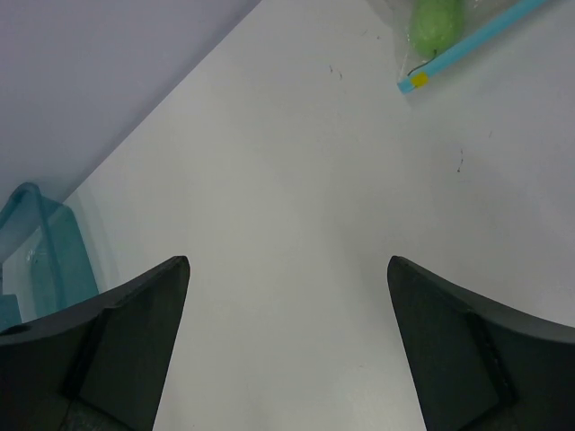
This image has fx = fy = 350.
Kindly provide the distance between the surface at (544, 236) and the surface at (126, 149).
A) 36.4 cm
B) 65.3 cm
B
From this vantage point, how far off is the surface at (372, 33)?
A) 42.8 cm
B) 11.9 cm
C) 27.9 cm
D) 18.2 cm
A
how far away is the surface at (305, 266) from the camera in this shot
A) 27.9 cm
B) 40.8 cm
B
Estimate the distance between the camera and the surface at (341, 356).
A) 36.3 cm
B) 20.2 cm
A
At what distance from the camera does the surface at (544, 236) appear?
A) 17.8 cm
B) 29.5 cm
B
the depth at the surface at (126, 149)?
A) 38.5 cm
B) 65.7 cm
B
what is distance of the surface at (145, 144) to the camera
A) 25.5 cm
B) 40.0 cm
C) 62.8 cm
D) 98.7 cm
C
